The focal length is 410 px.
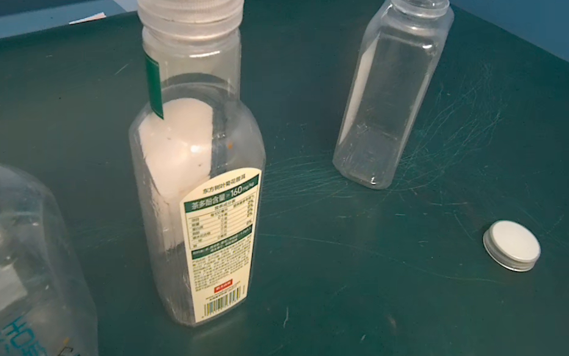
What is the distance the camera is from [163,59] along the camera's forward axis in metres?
0.152

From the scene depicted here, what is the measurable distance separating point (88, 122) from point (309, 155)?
8.03 inches

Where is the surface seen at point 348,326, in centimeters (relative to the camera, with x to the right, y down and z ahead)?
(4.1, 9.0, 27.7)

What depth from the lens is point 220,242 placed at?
0.217 meters

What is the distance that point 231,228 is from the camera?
8.39 inches

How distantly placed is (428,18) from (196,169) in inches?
7.70

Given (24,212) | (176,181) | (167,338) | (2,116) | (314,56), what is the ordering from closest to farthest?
(24,212) < (176,181) < (167,338) < (2,116) < (314,56)

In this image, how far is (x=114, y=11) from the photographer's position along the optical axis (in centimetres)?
52.9

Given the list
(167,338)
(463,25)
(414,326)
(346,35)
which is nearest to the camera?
(167,338)

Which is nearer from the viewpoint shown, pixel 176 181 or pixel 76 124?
pixel 176 181

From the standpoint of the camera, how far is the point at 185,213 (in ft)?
0.623

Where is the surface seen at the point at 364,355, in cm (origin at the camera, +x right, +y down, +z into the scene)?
(5.0, 10.3, 26.7)

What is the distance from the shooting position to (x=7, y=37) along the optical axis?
441 millimetres

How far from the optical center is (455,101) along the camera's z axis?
467mm

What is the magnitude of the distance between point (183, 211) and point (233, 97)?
0.055 metres

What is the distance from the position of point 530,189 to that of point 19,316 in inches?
15.78

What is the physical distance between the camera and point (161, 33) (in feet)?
0.474

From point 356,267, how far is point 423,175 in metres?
0.121

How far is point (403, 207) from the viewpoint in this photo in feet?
1.154

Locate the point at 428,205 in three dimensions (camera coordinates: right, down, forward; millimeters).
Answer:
(123, 22, 357)

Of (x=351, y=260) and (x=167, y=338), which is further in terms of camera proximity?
(x=351, y=260)

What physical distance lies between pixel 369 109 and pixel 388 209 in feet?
0.271

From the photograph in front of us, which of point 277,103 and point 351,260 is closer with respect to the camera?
point 351,260
